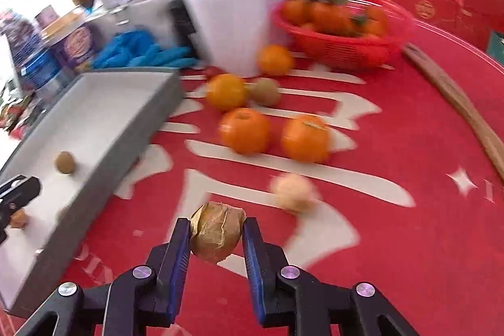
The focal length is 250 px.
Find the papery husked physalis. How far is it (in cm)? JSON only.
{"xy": [216, 231], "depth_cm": 10.5}
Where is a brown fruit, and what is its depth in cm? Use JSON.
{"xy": [65, 163], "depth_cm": 23.0}
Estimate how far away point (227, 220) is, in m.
0.108
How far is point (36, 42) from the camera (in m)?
0.401
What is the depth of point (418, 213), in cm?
12.4
